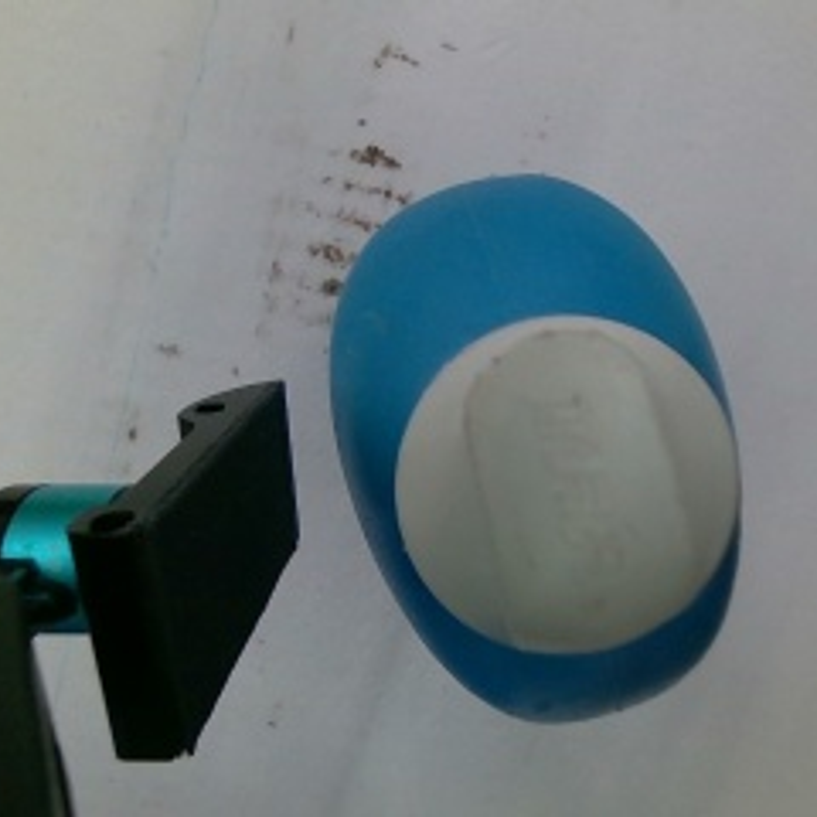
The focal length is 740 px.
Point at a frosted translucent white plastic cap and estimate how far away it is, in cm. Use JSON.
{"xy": [566, 481], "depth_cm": 5.9}
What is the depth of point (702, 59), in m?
0.25
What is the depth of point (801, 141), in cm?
25.5
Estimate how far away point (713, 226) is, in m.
0.26
